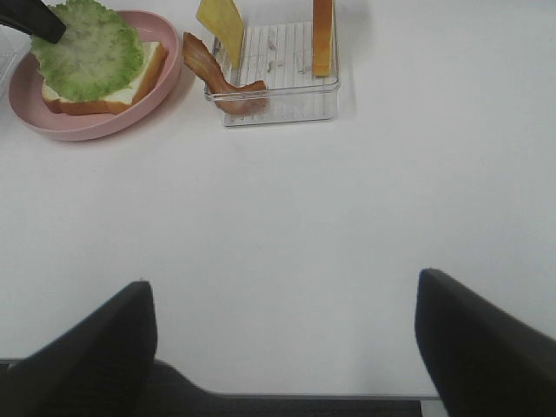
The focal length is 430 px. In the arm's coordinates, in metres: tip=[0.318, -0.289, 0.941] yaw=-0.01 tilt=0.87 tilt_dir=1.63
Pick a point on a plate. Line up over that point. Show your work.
Plate: at (90, 126)
Spot straight below the gripper: (296, 382)
Gap right in the image ≈ -0.203 m
Gap up in the image ≈ 0.244 m
Image right, in the arm's axes = (cos(yaw), sin(yaw)) = (cos(-0.01), sin(-0.01)) = (1.000, -0.010)
Image up, in the arm's axes = (-sin(yaw), cos(yaw)) = (0.010, 1.000)
Move = gap right × image right + gap up × image up = -0.203 × (1.000, -0.010) + 0.244 × (0.010, 1.000) = (-0.201, 0.246) m
Goal = tip + move = (0.318, -0.289) + (-0.201, 0.246) = (0.117, -0.043) m
Distance to move = √((-0.201)² + 0.246²) = 0.318 m
Lined up to begin with (within 0.02 m)? 0.318 ≥ 0.02, so no
